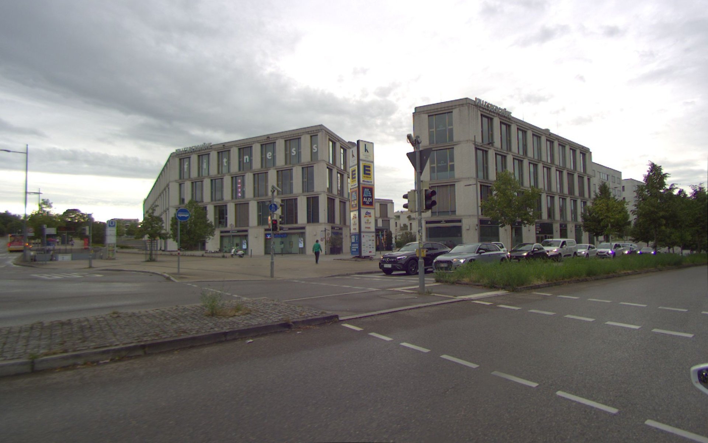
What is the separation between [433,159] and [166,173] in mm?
46066

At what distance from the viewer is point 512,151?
150 ft

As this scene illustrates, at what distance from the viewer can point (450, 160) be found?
134ft

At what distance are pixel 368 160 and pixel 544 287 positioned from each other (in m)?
22.2

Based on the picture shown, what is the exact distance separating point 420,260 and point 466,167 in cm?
3188

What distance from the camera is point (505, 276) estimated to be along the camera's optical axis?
11.0 m

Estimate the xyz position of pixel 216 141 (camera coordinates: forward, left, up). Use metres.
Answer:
(55.61, 21.46, 12.21)

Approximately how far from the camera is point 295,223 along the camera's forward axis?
48687 millimetres

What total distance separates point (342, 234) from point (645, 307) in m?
46.6

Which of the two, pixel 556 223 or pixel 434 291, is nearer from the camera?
pixel 434 291

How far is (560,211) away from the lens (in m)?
55.7

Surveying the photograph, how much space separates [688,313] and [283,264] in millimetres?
19001

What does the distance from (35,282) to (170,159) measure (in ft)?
171

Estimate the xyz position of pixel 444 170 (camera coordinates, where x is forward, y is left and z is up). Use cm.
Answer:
(4100, -995, 585)

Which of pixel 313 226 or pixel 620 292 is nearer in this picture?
pixel 620 292

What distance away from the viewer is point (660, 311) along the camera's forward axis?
7196mm

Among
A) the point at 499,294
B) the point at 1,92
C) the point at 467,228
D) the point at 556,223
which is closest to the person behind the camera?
the point at 1,92

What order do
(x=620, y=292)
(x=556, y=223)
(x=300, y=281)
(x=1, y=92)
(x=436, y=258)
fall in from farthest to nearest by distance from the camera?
(x=556, y=223), (x=436, y=258), (x=300, y=281), (x=620, y=292), (x=1, y=92)

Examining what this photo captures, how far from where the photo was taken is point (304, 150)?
159 ft

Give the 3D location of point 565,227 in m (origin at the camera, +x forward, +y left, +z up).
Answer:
(55.17, -31.74, -0.54)

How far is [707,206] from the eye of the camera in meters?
37.3

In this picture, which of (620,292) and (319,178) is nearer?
(620,292)

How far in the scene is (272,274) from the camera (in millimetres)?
16625
